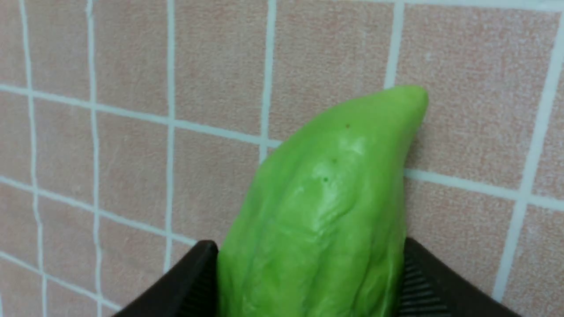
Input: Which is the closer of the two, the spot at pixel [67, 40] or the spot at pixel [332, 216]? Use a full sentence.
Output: Of the spot at pixel [67, 40] and the spot at pixel [332, 216], the one in front from the camera's view is the spot at pixel [332, 216].
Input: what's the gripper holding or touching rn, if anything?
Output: a smooth bright green object with a tapered tip
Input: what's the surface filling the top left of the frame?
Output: brownish surface with pale grid lines
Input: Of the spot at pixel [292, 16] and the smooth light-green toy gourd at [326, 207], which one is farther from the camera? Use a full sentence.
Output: Of the smooth light-green toy gourd at [326, 207] and the spot at pixel [292, 16], the camera is farther from the spot at pixel [292, 16].
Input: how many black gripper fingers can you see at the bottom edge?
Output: Two black fingers are visible.
